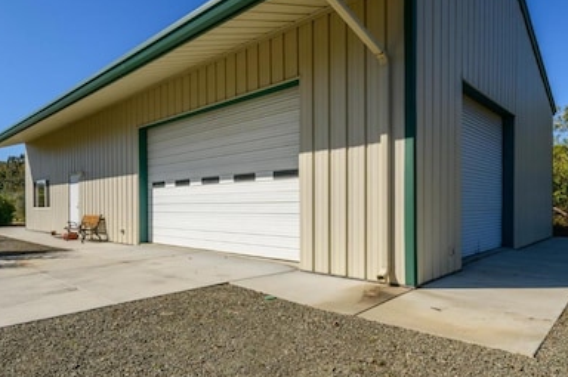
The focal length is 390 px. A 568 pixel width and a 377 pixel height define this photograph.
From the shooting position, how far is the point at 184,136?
868 centimetres

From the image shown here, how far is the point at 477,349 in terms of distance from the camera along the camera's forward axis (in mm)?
2922

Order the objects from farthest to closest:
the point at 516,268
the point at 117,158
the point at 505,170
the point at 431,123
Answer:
the point at 117,158 → the point at 505,170 → the point at 516,268 → the point at 431,123

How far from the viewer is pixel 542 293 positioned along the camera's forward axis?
182 inches

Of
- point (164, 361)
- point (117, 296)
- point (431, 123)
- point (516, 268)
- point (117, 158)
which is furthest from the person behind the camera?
point (117, 158)

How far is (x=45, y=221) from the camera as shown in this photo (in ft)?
48.6

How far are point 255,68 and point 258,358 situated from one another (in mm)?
5250

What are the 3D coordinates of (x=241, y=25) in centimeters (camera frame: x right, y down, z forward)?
(-65, -245, 592)

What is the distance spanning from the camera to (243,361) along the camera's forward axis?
2.71 meters

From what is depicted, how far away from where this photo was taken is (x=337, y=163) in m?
5.48

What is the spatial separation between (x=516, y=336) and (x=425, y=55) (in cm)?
352

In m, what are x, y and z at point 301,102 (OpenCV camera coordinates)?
(0.25, -1.31, 6.04)

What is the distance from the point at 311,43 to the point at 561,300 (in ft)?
15.0

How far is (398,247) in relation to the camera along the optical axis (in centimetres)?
487

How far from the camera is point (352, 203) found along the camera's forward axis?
5285 mm

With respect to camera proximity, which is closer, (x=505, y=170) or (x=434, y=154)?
(x=434, y=154)

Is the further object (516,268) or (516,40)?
(516,40)

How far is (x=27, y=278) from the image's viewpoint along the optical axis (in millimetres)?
5408

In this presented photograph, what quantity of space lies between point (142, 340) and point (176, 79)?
6.72 meters

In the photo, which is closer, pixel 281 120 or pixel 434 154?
pixel 434 154

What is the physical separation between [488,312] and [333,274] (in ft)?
6.88

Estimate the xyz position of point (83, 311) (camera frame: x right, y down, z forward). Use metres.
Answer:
(-2.07, 1.27, 3.85)

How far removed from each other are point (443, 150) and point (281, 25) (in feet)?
10.1
